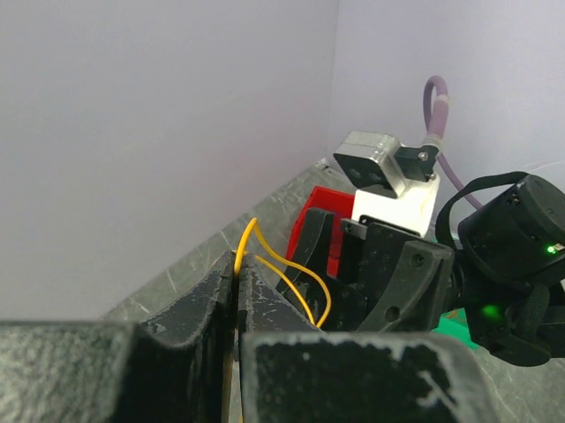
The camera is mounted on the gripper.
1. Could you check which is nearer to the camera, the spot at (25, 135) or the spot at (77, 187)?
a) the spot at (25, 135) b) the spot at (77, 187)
a) the spot at (25, 135)
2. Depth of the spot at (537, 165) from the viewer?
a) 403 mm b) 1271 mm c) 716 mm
c) 716 mm
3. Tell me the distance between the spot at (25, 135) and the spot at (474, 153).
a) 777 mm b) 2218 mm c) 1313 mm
a) 777 mm
